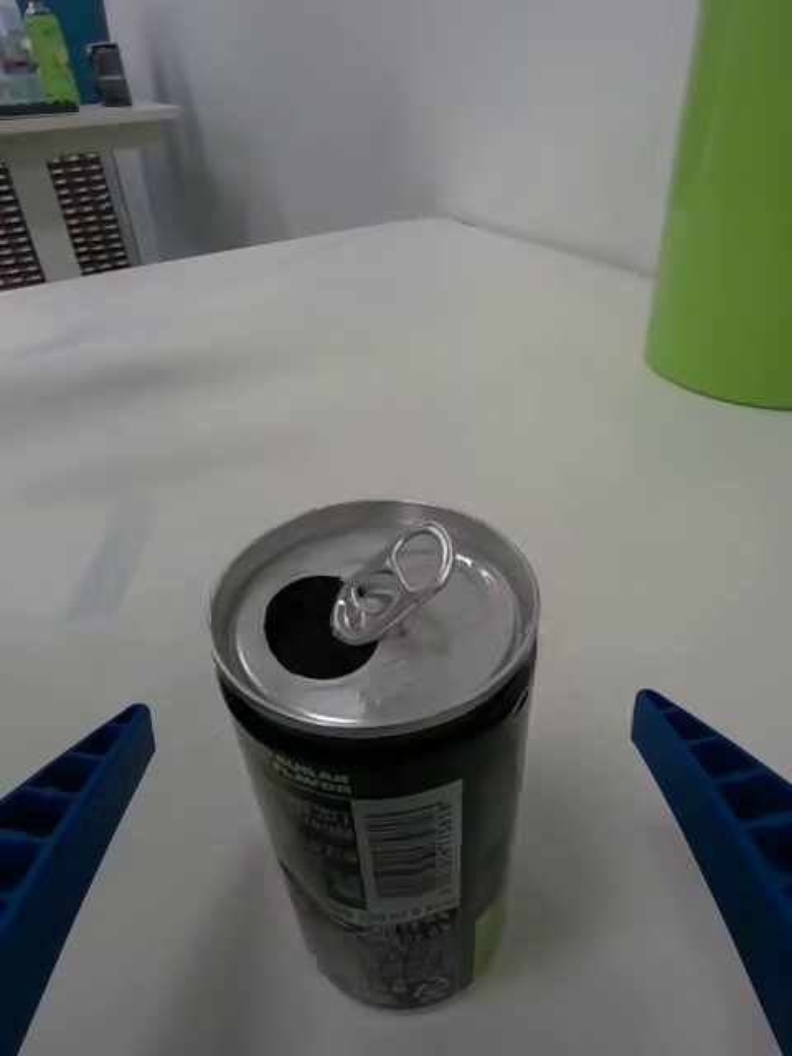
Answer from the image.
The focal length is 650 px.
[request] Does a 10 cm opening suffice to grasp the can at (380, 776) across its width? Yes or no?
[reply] Yes.
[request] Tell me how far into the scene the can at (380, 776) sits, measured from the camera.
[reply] Around 8.9 cm.
